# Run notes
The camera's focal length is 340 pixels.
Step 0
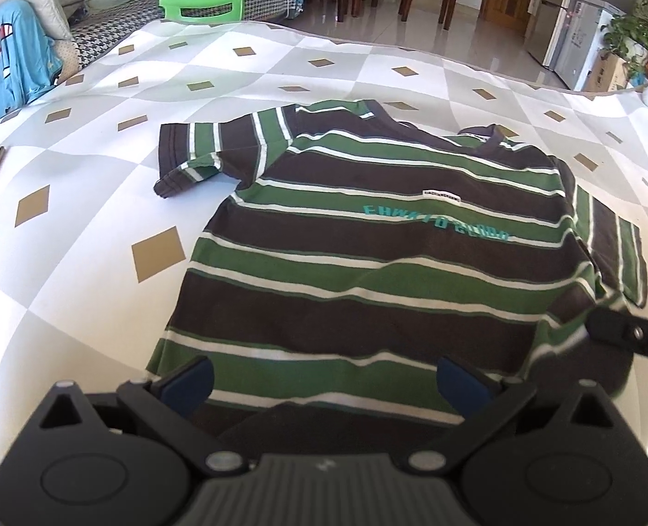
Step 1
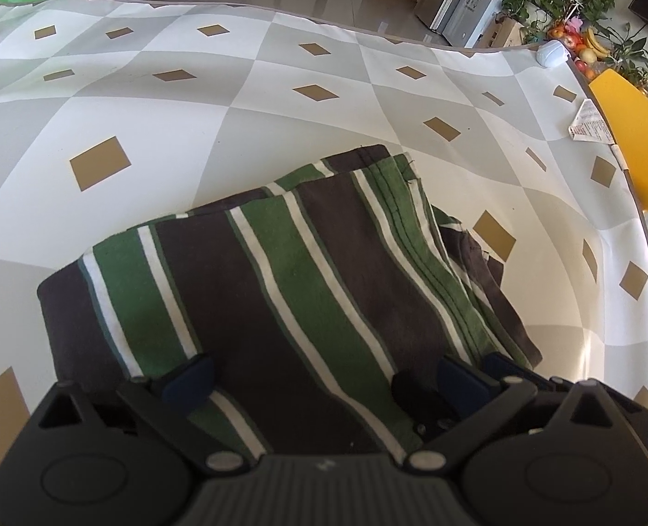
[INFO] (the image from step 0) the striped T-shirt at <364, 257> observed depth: 10.2 in
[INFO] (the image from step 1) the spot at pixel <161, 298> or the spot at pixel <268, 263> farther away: the spot at pixel <268, 263>
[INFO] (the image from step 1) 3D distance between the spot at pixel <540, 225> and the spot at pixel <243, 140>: 12.5 in
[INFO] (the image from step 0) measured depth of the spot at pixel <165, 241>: 10.5 in
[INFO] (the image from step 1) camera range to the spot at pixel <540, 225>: 12.8 in
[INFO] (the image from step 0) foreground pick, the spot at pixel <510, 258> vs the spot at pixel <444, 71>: the spot at pixel <510, 258>
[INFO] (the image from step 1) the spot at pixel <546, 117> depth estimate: 20.1 in
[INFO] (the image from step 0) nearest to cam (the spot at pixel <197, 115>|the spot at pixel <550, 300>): the spot at pixel <550, 300>
